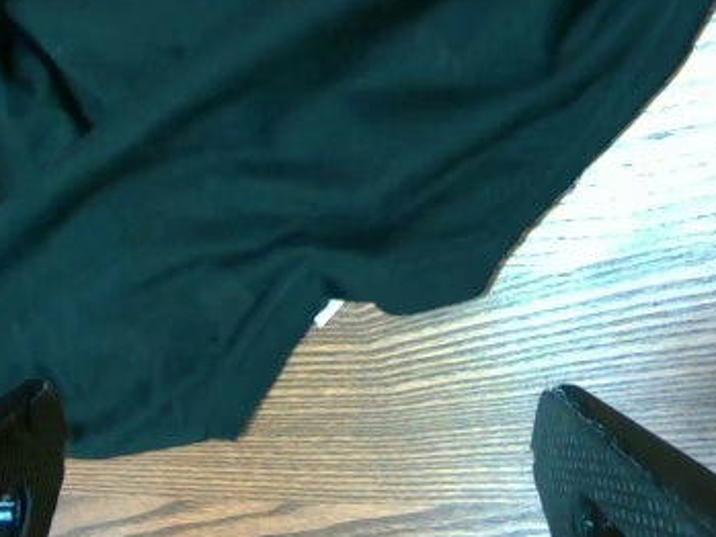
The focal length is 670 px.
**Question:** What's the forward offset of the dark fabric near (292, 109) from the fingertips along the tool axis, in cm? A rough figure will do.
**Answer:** about 24 cm

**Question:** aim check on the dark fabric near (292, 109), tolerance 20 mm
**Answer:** no

